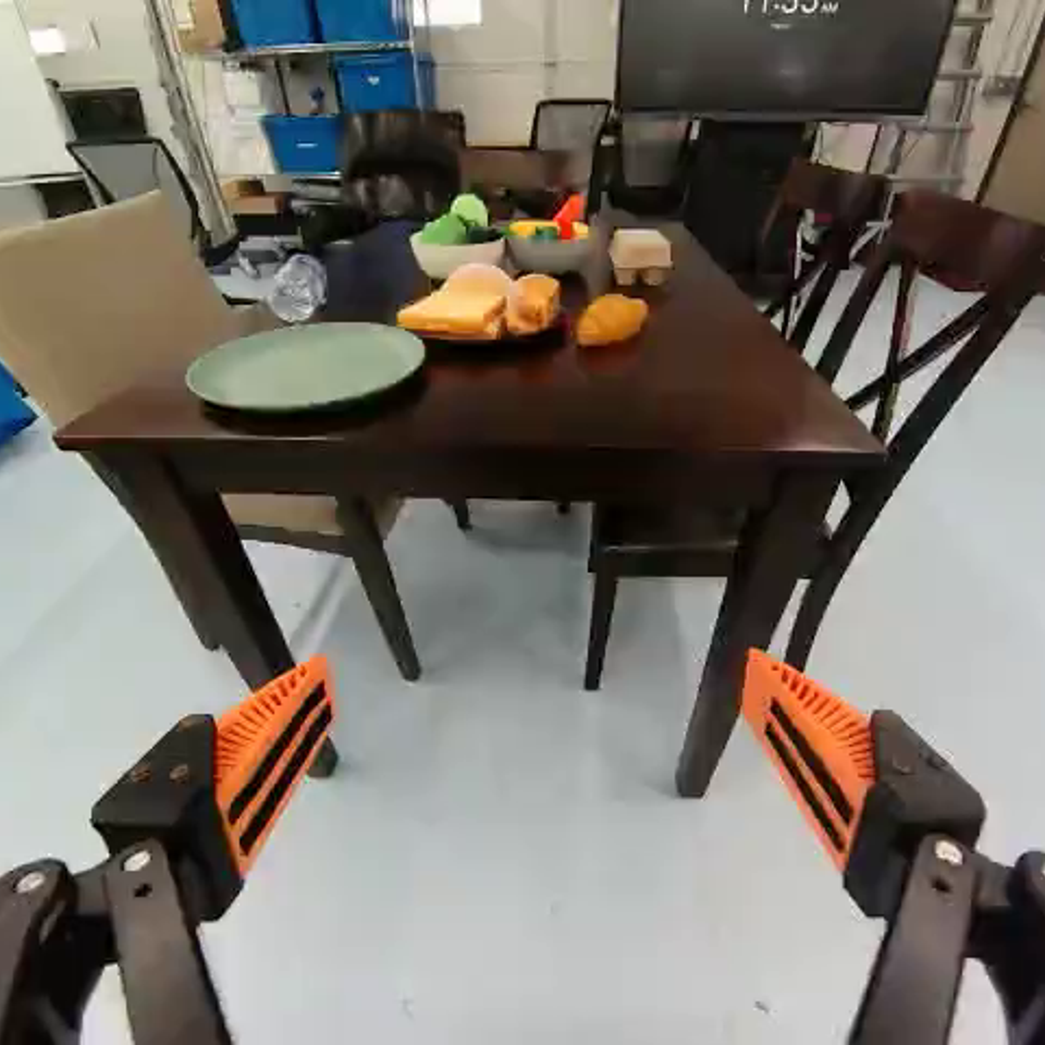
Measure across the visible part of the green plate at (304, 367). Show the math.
Real size ≈ 23.8 cm
Edges: (189, 387), (424, 348)
Size in the image = √((424 − 189)² + (387 − 348)²) = 238 px
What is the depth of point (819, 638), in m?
1.153
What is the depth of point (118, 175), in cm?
221.8
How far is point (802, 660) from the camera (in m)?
0.964
